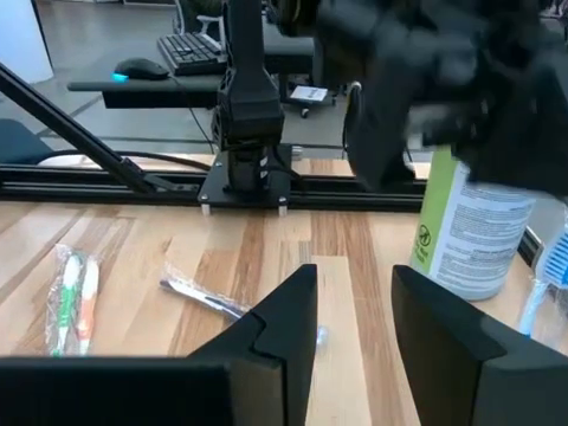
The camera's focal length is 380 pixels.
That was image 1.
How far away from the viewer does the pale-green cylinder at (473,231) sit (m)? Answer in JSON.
{"result_m": 0.351}
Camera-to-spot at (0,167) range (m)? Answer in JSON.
{"result_m": 0.587}
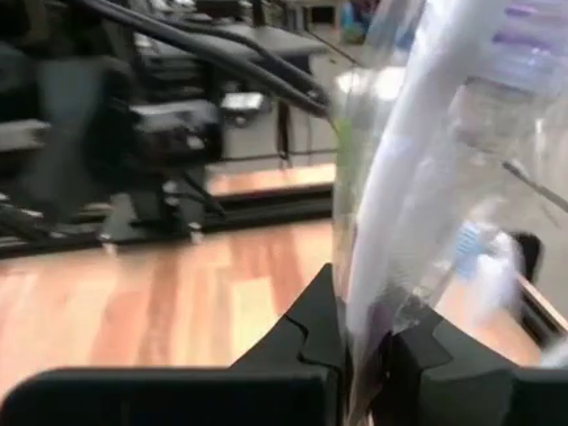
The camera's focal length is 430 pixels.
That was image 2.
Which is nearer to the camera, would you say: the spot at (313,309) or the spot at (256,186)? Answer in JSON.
{"result": "spot at (313,309)"}
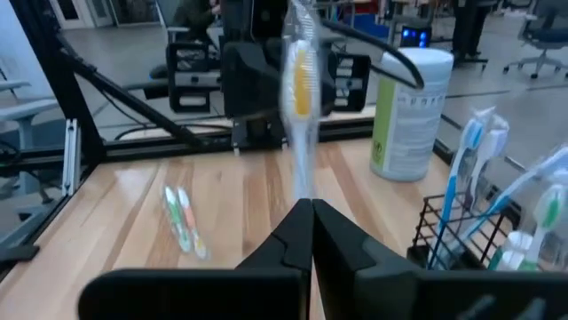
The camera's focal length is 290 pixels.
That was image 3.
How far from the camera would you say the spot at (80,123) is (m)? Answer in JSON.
{"result_m": 0.577}
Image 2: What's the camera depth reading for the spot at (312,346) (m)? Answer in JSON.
{"result_m": 0.064}
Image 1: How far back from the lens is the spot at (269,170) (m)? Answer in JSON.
{"result_m": 0.547}
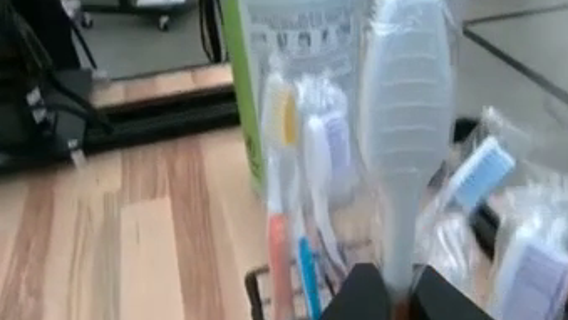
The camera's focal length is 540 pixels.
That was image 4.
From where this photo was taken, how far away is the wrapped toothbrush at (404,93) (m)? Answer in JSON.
{"result_m": 0.086}
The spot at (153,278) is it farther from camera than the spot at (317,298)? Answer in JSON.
{"result": true}
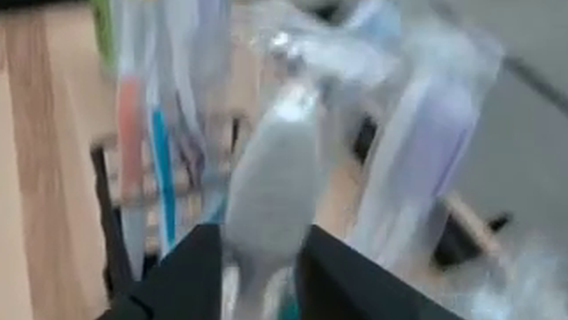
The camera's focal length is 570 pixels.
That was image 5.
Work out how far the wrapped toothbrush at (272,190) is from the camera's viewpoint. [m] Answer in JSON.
{"result_m": 0.098}
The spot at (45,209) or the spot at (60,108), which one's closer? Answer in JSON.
{"result": "spot at (45,209)"}
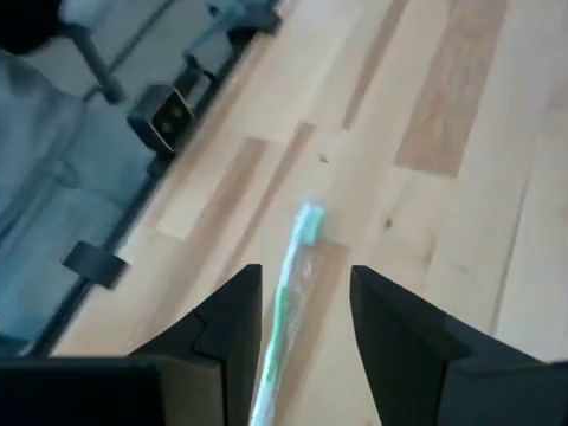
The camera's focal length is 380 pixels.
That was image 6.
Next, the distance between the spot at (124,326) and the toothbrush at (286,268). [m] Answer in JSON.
{"result_m": 0.127}
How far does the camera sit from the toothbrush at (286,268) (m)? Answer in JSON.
{"result_m": 0.267}
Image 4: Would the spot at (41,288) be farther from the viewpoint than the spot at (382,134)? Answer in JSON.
{"result": true}
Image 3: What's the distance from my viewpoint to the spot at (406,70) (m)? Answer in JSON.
{"result_m": 0.428}
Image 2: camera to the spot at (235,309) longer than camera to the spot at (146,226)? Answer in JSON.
{"result": false}
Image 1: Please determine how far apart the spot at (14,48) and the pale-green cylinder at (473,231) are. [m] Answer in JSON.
{"result_m": 4.233}
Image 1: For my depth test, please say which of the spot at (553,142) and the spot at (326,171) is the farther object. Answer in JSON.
{"result": "spot at (326,171)"}
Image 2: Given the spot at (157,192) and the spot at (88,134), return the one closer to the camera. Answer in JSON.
{"result": "spot at (88,134)"}
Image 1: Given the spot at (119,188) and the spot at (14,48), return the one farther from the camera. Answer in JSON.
{"result": "spot at (14,48)"}
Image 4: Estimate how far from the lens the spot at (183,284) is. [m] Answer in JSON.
{"result_m": 0.413}
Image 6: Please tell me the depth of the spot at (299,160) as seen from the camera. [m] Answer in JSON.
{"result_m": 0.316}
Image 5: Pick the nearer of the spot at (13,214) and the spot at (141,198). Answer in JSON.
{"result": "spot at (141,198)"}
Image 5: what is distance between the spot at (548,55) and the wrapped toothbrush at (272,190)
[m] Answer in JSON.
{"result_m": 2.396}
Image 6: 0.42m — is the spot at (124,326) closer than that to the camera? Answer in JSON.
{"result": true}
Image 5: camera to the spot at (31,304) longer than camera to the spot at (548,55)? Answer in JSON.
{"result": false}
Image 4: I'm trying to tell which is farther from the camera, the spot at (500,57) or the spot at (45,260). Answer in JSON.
{"result": "spot at (500,57)"}
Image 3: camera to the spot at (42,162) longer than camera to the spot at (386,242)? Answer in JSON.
{"result": true}
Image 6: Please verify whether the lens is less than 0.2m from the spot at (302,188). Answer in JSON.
{"result": false}
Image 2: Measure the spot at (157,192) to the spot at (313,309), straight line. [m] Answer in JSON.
{"result_m": 0.493}
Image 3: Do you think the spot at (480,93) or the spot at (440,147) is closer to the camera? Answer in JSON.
{"result": "spot at (440,147)"}
